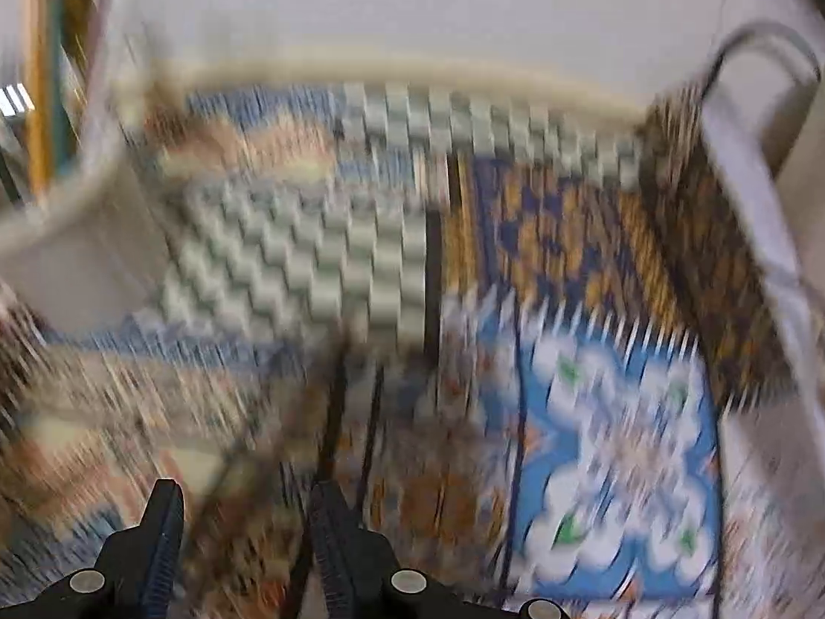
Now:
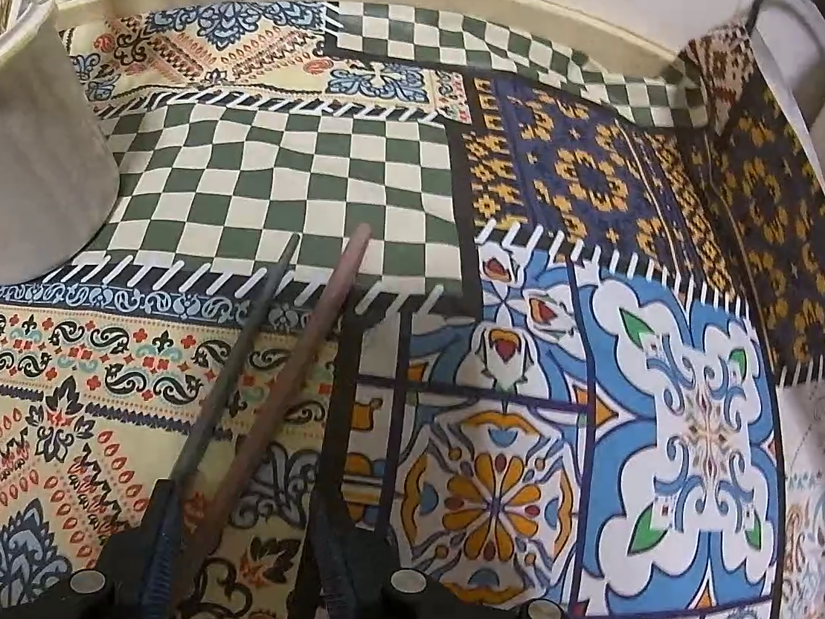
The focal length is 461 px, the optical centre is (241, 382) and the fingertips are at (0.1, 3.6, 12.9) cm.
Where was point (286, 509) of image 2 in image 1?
[291, 507]
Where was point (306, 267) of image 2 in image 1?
[310, 330]
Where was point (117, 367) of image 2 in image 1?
[173, 403]
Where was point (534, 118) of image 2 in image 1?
[505, 197]
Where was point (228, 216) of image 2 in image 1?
[252, 288]
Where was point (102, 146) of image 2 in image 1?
[153, 225]
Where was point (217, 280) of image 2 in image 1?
[245, 339]
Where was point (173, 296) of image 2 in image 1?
[212, 349]
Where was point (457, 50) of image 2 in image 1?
[444, 131]
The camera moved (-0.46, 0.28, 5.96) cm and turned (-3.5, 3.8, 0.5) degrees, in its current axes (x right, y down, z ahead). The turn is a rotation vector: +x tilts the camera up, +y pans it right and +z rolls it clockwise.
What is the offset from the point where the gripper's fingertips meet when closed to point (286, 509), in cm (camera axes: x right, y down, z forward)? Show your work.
Match in image 1: (291, 507)
Lens distortion: small
Corrected for the turn = (291, 507) rotated by (3.5, -3.8, -0.5) degrees = (261, 476)
Parallax in y = 476 - 509 = -33 px
Pixels from centre = 476 - 382 = 94 px
Depth = (focal length * move down - pixels from centre * move ahead) / parallax = (461 * 0.28 - 94 * 5.96) / (-33) = (129.08 - 560.24) / (-33) = -431.16 / (-33) = 13.1 cm
Right of the camera = (x - centre x) * depth / focal length = (286 - 241) * 13.1 / 461 = 1.3 cm
Down from the camera = (y - centre y) * depth / focal length = (509 - 382) * 13.1 / 461 = 3.6 cm
Offset = (right, down, depth) - fingertips = (1.3, 3.6, 13.1) - (0.1, 3.6, 12.9) = (1.2, 0.0, 0.2) cm
Between the fingers? yes
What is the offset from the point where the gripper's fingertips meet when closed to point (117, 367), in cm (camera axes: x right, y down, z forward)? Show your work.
Match in image 1: (173, 403)
Lens distortion: small
Corrected for the turn = (173, 403) rotated by (3.5, -3.8, -0.5) degrees = (142, 376)
Parallax in x = 142 - 117 = 25 px
Pixels from centre = 142 - 241 = -99 px
Depth = (focal length * move right - pixels from centre * move ahead) / parallax = (461 * (-0.46) - (-99) * 5.96) / 25 = (-212.06 - (-590.04)) / 25 = 377.98 / 25 = 15.1 cm
Right of the camera = (x - centre x) * depth / focal length = (117 - 241) * 15.1 / 461 = -4.1 cm
Down from the camera = (y - centre y) * depth / focal length = (367 - 382) * 15.1 / 461 = -0.5 cm
Offset = (right, down, depth) - fingertips = (-4.1, -0.5, 15.1) - (0.1, 3.6, 12.9) = (-4.2, -4.1, 2.2) cm
Between the fingers? no
